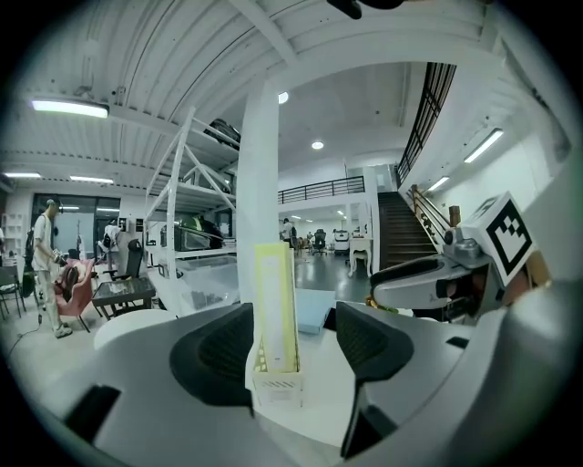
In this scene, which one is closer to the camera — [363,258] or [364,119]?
[363,258]

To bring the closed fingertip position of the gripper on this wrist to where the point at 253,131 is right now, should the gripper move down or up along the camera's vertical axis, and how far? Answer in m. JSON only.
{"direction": "up", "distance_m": 0.887}

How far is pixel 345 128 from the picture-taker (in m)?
5.04

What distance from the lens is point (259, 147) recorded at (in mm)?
931

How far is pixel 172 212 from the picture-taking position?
61.5 centimetres

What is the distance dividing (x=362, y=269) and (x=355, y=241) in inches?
37.61

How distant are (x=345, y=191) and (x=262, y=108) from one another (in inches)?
236.41

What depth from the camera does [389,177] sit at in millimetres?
5335

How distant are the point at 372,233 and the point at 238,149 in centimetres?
251.4

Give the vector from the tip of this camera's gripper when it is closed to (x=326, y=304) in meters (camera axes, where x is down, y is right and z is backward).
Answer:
(0.247, 0.135, -0.445)

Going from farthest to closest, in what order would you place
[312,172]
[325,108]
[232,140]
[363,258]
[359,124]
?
[312,172] → [359,124] → [325,108] → [363,258] → [232,140]

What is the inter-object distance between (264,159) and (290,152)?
7134 mm

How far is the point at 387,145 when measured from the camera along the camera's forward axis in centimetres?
489.8

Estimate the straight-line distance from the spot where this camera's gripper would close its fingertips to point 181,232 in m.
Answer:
0.97

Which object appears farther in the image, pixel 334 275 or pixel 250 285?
pixel 334 275

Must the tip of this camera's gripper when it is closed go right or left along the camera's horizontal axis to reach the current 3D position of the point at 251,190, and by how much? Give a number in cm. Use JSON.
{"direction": "left", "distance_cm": 30.0}

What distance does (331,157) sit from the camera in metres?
6.46

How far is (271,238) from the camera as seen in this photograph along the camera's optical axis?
1.02 m

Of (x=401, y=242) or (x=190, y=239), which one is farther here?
(x=401, y=242)

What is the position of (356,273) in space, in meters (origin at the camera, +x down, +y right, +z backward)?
(0.853, 1.416, -2.884)

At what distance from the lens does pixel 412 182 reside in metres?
3.45

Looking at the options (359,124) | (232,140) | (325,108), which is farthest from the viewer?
(359,124)

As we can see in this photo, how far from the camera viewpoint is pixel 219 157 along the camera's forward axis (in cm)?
111.3

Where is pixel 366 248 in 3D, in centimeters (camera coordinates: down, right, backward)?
(26.0, 142.7, -250.5)

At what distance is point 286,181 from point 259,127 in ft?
23.53

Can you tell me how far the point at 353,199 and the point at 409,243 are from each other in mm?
3698

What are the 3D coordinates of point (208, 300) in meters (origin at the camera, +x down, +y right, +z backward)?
(0.504, -0.658, -0.907)
